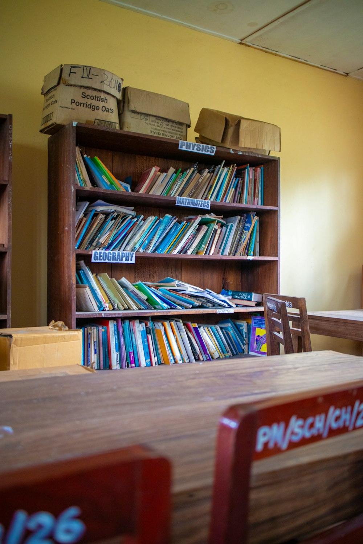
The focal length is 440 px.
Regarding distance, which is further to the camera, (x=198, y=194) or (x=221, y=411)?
(x=198, y=194)

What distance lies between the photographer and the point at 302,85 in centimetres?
378

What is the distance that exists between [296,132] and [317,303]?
1486mm

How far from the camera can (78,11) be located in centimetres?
279

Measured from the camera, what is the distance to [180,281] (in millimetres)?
2898

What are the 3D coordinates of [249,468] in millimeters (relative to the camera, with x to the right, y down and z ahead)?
(53, 151, 342)

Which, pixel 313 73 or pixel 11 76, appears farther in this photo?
pixel 313 73

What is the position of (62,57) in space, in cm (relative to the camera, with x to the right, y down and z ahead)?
(-73, -132, 273)

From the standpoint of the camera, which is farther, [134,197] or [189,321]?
[189,321]

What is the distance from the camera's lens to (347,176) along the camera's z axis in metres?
4.11

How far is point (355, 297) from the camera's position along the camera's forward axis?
416 centimetres

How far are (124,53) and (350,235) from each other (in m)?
2.55

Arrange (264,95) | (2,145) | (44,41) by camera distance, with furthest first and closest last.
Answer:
(264,95), (44,41), (2,145)

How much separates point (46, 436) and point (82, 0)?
299 cm

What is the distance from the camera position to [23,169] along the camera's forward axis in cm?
260

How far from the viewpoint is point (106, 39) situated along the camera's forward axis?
113 inches

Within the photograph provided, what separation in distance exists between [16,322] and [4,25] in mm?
1706

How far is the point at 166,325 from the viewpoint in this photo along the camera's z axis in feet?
8.71

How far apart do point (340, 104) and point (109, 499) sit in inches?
172

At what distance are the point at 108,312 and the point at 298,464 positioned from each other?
200 cm

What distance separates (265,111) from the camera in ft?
11.7

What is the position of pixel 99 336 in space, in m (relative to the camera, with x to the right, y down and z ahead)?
(-0.46, 0.36, 2.47)

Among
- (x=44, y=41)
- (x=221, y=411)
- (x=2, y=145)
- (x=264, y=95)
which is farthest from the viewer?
(x=264, y=95)
